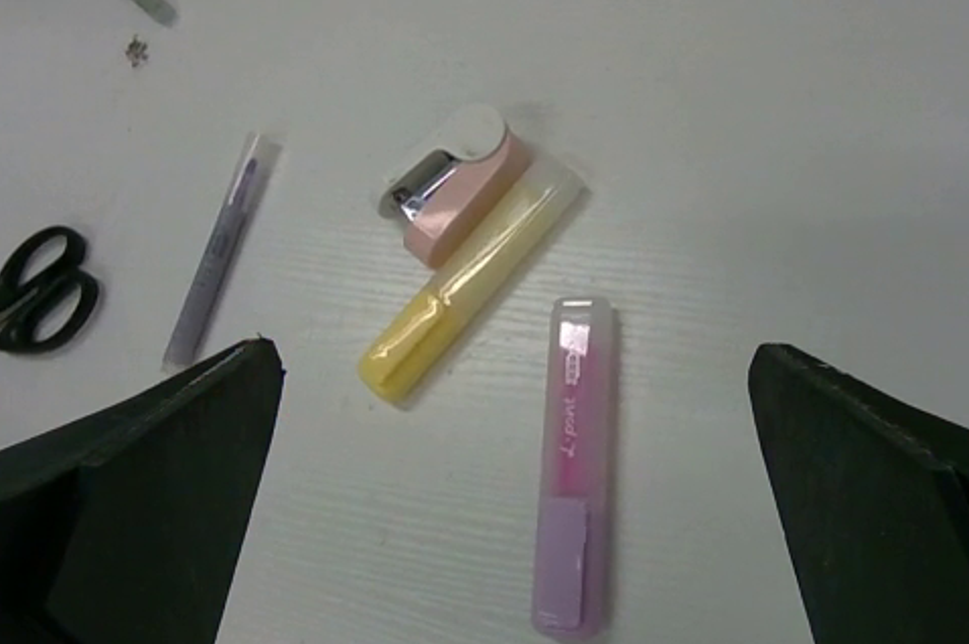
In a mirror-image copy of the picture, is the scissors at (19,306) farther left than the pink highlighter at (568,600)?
No.
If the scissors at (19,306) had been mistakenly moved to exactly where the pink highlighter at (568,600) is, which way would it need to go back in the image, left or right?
Left.
